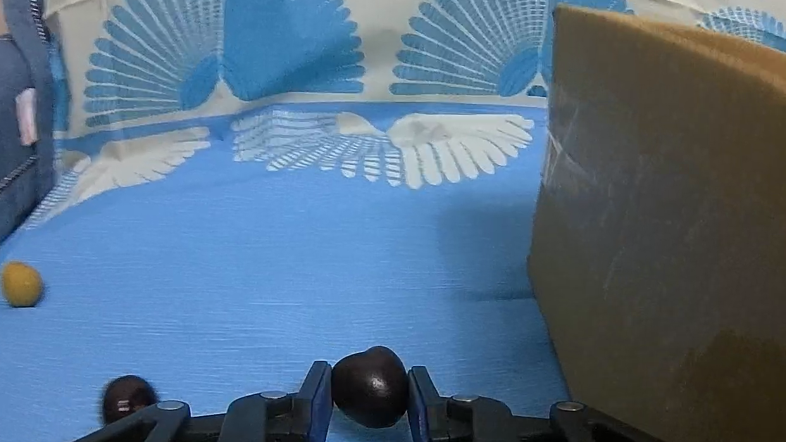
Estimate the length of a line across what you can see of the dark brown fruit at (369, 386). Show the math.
Real size: about 2.3 cm
Edges: (369, 347), (369, 428)
Size in pixels = 428 - 347 = 81 px
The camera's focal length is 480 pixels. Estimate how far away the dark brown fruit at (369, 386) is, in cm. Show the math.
Distance from the camera = focal length * real size / size in pixels = 480 * 2.3 / 81 = 13.6 cm
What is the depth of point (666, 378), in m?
0.106
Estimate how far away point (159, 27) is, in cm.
37.2
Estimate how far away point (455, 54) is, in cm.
40.1
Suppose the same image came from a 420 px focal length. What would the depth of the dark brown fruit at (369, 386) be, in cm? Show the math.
Distance from the camera = focal length * real size / size in pixels = 420 * 2.3 / 81 = 11.9 cm
